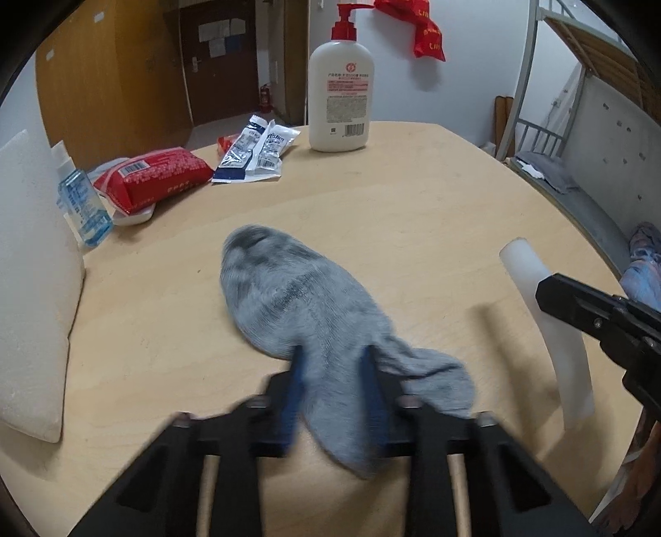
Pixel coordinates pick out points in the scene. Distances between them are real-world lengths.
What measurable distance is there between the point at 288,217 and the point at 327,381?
0.451 feet

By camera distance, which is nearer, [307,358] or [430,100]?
[307,358]

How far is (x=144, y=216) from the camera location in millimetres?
193

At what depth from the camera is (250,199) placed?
0.22 m

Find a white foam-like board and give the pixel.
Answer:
(29, 281)

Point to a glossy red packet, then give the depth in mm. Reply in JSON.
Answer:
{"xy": [155, 176], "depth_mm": 181}

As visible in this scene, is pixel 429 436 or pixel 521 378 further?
pixel 521 378

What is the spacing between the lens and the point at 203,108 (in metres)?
2.61

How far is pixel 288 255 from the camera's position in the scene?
0.15m

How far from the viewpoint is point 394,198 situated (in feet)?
0.73

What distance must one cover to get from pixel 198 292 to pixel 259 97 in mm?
3920

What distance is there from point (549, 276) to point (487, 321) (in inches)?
2.23

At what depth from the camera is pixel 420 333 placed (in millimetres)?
140

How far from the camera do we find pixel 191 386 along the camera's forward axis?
11.6 centimetres

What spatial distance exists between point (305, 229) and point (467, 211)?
0.16 metres

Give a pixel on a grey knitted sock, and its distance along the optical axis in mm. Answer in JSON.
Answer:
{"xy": [289, 298], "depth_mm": 140}

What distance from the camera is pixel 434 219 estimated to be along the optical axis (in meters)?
0.21

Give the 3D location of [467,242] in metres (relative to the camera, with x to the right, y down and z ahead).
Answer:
(0.115, -0.039, 0.192)

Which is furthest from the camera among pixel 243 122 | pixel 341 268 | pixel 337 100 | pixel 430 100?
pixel 243 122

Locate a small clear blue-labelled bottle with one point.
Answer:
(81,203)

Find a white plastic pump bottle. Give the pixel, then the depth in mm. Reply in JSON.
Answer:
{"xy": [341, 95], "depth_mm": 223}

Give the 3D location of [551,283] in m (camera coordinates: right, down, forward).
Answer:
(0.105, -0.002, 0.088)
